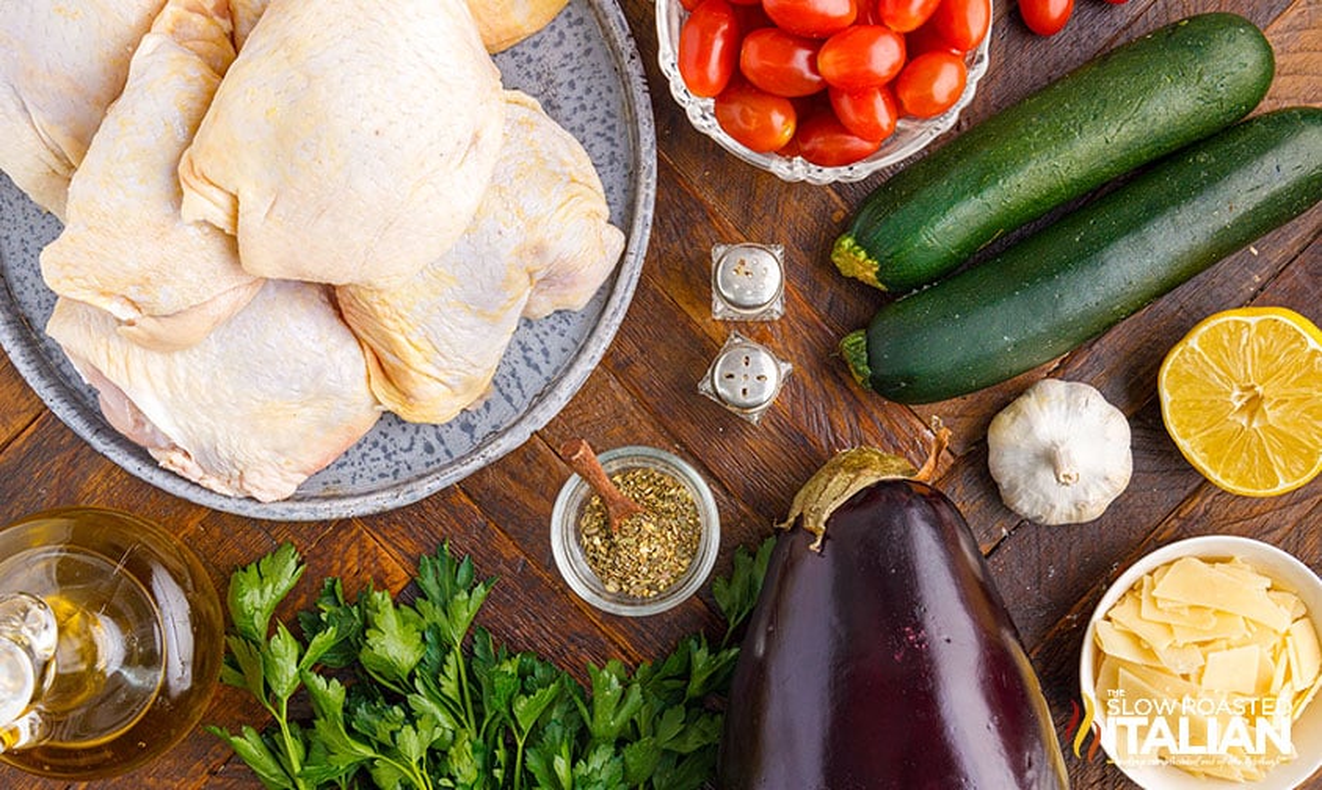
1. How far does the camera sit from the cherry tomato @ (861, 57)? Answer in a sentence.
In this image, the depth of the cherry tomato @ (861, 57) is roughly 638 millimeters.
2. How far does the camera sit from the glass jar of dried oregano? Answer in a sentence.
In this image, the depth of the glass jar of dried oregano is roughly 693 millimeters.
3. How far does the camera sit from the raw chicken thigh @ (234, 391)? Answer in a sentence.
In this image, the depth of the raw chicken thigh @ (234, 391) is roughly 616 millimeters.
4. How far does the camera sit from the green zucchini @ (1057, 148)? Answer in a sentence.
In this image, the depth of the green zucchini @ (1057, 148) is roughly 676 millimeters.
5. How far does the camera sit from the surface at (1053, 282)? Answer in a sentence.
In this image, the depth of the surface at (1053, 282) is roughly 680 millimeters.
